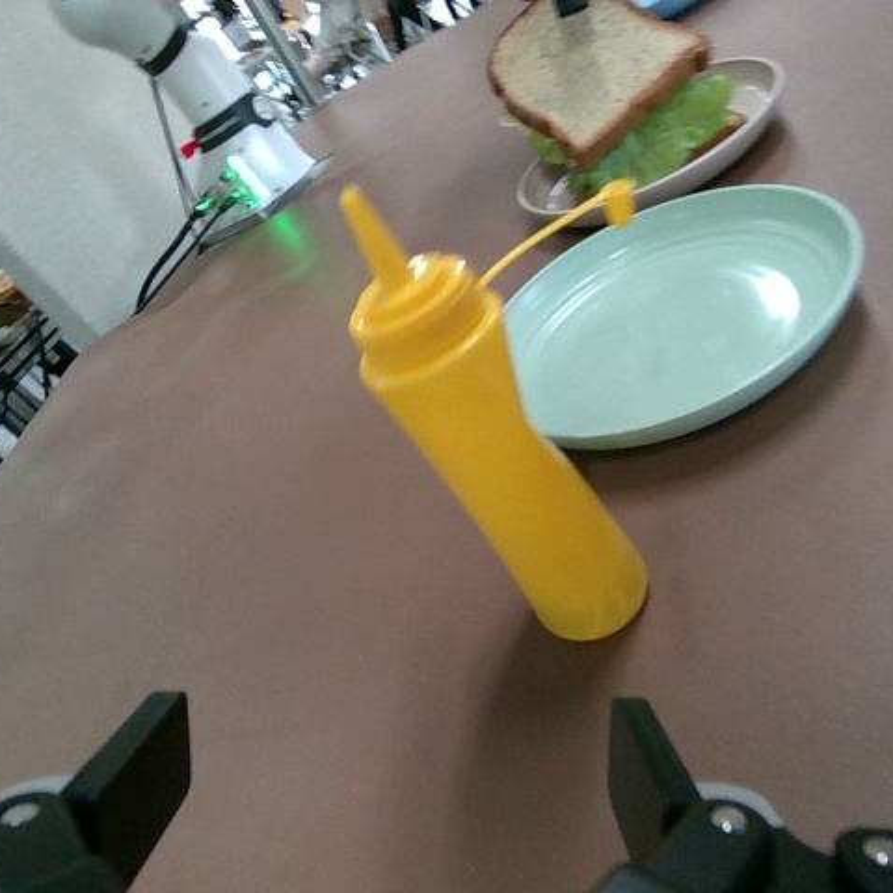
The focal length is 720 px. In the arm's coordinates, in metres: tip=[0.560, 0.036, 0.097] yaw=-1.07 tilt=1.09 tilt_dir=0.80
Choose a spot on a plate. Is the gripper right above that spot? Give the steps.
Plate: at (681, 311)
Spot straight below the gripper: (576, 859)
Error right in the picture ≈ 0.102 m
Error up in the picture ≈ 0.251 m
Picture right, in the arm's axes = (cos(yaw), sin(yaw)) = (cos(-1.07), sin(-1.07)) = (0.480, -0.877)
Picture up, in the arm's axes = (-sin(yaw), cos(yaw)) = (0.877, 0.480)
Move = error right × picture right + error up × picture up = 0.102 × (0.480, -0.877) + 0.251 × (0.877, 0.480) = (0.269, 0.031) m
New position = tip + move = (0.560, 0.036) + (0.269, 0.031) = (0.829, 0.067) m
Distance to move = √(0.269² + 0.031²) = 0.271 m
Lined up (within 0.02 m)? 0.271 ≥ 0.02, so no
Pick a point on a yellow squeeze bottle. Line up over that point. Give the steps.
Yellow squeeze bottle: at (425, 324)
Spot straight below the gripper: (576, 859)
Error right in the picture ≈ 0.034 m, ignoring height (the point only appears left of the landing spot because of the viewpoint)
Error up in the picture ≈ 0.070 m
Picture right, in the arm's axes = (cos(yaw), sin(yaw)) = (cos(-1.07), sin(-1.07)) = (0.480, -0.877)
Picture up, in the arm's axes = (-sin(yaw), cos(yaw)) = (0.877, 0.480)
Move = error right × picture right + error up × picture up = 0.034 × (0.480, -0.877) + 0.070 × (0.877, 0.480) = (0.078, 0.004) m
New position = tip + move = (0.560, 0.036) + (0.078, 0.004) = (0.638, 0.040) m
Distance to move = √(0.078² + 0.004²) = 0.078 m
Lined up before the move (within 0.02 m)? 0.078 ≥ 0.02, so no
